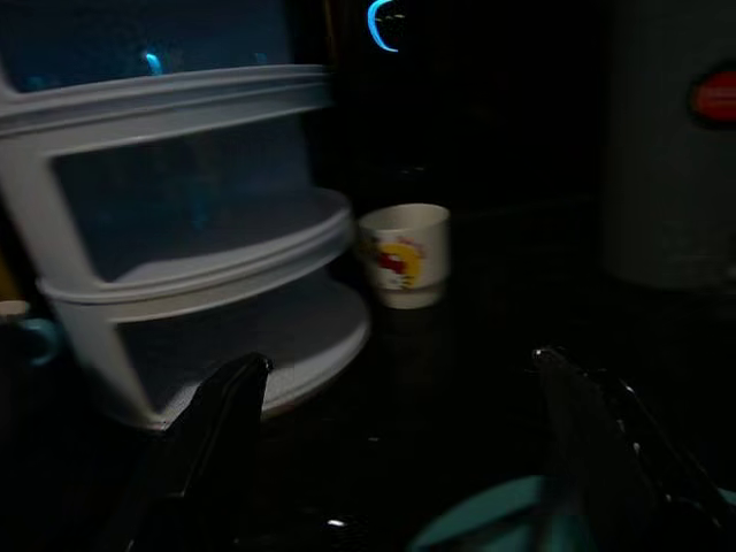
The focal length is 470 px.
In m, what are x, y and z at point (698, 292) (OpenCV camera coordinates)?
(0.279, 0.013, 0.397)

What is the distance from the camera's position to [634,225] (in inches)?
15.72

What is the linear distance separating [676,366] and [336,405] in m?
0.238

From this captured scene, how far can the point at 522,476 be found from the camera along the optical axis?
25.4cm

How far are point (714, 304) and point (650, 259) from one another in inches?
2.31

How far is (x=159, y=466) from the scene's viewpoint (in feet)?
0.227

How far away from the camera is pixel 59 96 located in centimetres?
23.9

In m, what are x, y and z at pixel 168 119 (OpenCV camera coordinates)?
(-0.110, -0.085, 0.252)

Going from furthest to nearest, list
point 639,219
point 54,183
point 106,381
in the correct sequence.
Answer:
point 639,219, point 106,381, point 54,183

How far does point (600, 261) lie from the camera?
1.503 ft

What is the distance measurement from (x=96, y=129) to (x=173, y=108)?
0.041 meters

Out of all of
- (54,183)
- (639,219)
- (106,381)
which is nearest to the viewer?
(54,183)

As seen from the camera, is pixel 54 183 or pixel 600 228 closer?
pixel 54 183

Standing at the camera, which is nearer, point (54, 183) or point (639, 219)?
point (54, 183)

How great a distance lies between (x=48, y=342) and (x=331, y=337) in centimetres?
21.3

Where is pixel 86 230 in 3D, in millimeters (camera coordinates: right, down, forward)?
(-173, -28, 281)

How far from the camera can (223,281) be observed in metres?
0.286

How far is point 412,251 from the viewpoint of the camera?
417 mm

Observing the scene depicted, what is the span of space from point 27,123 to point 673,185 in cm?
43.7

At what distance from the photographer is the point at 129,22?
35.5 centimetres

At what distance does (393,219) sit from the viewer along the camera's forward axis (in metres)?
0.471

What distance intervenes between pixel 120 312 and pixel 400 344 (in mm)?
213
